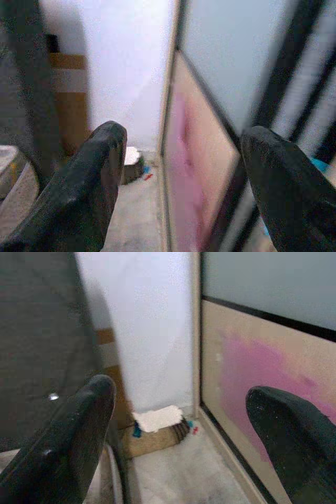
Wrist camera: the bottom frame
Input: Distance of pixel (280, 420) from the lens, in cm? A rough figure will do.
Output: 8 cm.
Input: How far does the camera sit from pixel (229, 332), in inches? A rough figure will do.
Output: 30 in.
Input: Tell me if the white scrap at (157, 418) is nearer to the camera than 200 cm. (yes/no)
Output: Yes.
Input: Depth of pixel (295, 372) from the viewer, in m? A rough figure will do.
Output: 0.50 m.
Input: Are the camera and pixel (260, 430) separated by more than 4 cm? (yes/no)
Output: Yes.
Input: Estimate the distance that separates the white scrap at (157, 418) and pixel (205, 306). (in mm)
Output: 608 mm.
